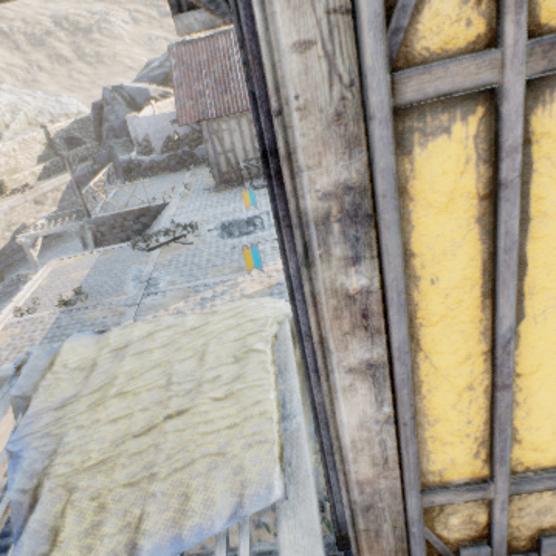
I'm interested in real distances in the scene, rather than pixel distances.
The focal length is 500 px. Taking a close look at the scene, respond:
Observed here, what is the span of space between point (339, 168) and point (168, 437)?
2.77 m

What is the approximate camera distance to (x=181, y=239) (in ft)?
56.3

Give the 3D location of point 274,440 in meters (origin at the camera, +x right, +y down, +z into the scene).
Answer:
(-0.03, 1.16, 3.47)

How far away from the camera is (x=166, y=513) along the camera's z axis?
3.05 meters

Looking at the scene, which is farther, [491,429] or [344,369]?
[491,429]

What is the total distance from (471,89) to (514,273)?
654 millimetres

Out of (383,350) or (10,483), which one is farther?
(10,483)

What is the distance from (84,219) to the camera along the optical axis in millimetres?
23312

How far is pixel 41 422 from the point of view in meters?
4.11

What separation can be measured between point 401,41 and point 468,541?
228 cm

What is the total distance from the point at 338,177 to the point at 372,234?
0.78 feet

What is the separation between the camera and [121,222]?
2234 cm

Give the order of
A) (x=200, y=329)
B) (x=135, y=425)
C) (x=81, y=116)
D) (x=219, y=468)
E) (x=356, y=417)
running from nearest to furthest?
(x=356, y=417) < (x=219, y=468) < (x=135, y=425) < (x=200, y=329) < (x=81, y=116)

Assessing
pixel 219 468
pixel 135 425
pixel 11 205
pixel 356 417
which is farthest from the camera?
pixel 11 205

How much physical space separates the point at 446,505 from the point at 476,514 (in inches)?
6.4

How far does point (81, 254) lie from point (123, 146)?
19.6 m

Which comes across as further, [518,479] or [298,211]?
[518,479]

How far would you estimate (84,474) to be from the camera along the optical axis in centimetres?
347

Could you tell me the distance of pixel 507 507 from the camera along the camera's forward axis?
7.61 feet

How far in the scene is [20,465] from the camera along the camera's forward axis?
3.66 metres

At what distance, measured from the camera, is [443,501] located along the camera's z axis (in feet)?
7.51

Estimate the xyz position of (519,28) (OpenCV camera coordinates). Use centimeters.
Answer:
(66, -69, 147)

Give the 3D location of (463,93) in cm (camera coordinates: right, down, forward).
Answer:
(54, -54, 153)
